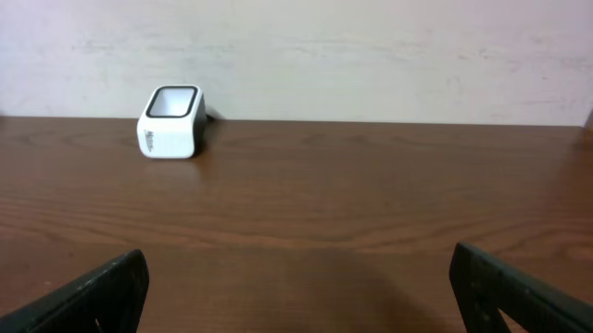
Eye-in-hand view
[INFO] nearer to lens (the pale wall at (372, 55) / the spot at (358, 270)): the spot at (358, 270)
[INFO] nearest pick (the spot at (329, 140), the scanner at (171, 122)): the scanner at (171, 122)
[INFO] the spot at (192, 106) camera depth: 0.484 m
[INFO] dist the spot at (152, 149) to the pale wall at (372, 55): 0.408 m
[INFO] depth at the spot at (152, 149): 0.468 m
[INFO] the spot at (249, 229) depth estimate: 0.346 m
